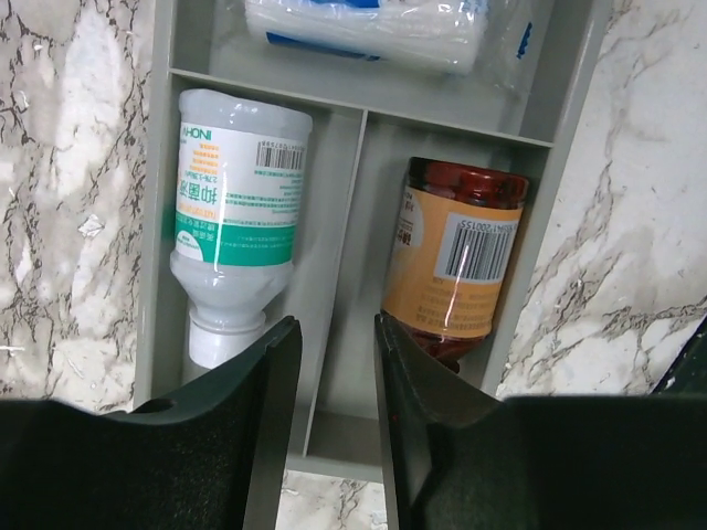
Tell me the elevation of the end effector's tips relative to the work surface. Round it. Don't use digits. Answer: Five centimetres.
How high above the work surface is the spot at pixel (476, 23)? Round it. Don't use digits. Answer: Three centimetres.
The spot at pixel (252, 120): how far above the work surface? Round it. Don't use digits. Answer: Five centimetres.
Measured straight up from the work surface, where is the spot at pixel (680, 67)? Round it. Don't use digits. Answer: Zero centimetres.
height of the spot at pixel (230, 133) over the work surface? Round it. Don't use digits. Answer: Five centimetres.
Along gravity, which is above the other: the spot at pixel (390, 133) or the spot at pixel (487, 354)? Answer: The spot at pixel (487, 354).
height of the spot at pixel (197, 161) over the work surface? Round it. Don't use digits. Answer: Four centimetres.
